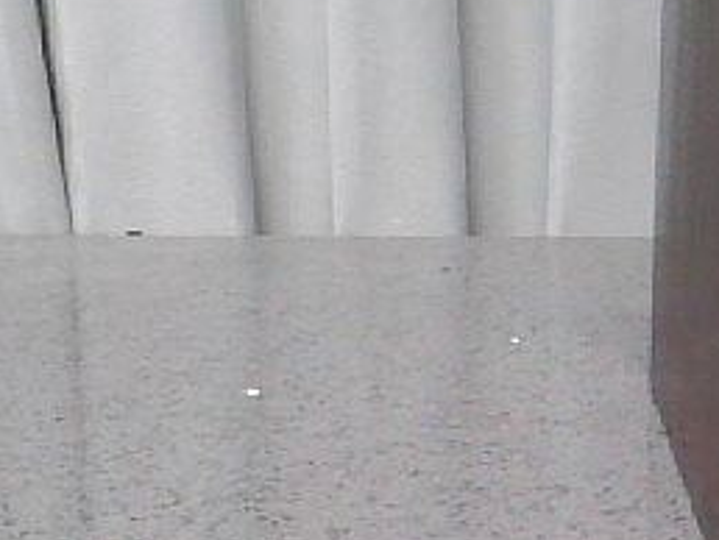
<question>Between the point at (163, 480) and the point at (321, 160), how much farther out is the latter? Tell me briefly.</question>
<answer>by 13.0 inches</answer>
<question>Compute the depth of the point at (23, 388) in camera coordinates. Tell me briefly.</question>
<answer>Looks like 22.0 inches.</answer>
<question>How far is the point at (698, 507) from the point at (299, 430)? Tell me briefly.</question>
<answer>Just about 6.1 inches.</answer>
<question>What depth does the camera see the point at (611, 9) at? Tell me briefly.</question>
<answer>The point at (611, 9) sits about 29.3 inches away.</answer>
